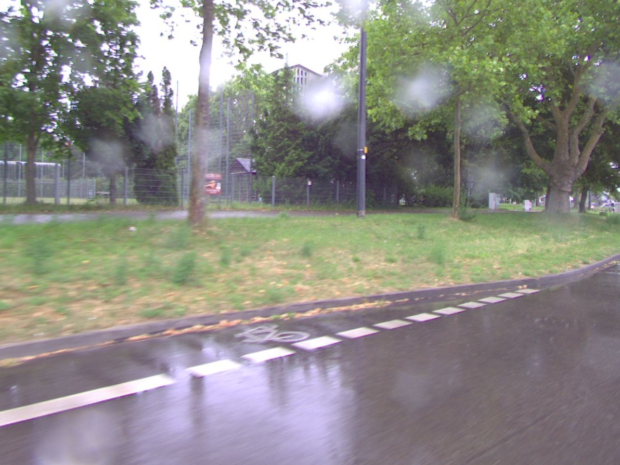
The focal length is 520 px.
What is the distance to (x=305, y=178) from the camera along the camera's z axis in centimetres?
2580

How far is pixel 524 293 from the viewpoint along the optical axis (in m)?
10.6

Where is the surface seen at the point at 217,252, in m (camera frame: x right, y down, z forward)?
(-1.66, 0.35, 9.12)

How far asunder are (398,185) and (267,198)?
10.4 meters

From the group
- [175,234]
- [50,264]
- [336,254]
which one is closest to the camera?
[50,264]

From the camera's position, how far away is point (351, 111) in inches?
1163

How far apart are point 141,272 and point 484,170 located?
4439 cm

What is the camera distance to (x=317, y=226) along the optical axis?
13852 mm

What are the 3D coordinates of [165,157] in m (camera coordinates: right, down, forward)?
(-5.77, -2.87, 19.93)

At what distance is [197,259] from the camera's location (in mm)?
7826

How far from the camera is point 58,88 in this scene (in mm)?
15781

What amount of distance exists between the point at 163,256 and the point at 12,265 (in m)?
2.18

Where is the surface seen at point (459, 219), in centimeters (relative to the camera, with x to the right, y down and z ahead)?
(550, -50, 1995)

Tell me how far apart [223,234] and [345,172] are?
1731 centimetres

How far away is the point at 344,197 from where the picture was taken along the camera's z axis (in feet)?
96.8

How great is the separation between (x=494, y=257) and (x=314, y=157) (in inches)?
581

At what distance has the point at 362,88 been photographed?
58.2 feet

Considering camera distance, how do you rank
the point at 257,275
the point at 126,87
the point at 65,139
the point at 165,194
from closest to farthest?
the point at 257,275
the point at 126,87
the point at 65,139
the point at 165,194

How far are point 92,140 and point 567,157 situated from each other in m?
21.2

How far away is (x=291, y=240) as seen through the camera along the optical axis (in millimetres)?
11282

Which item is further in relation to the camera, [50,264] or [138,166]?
[138,166]

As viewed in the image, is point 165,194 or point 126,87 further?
point 165,194

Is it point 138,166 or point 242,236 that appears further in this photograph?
point 138,166
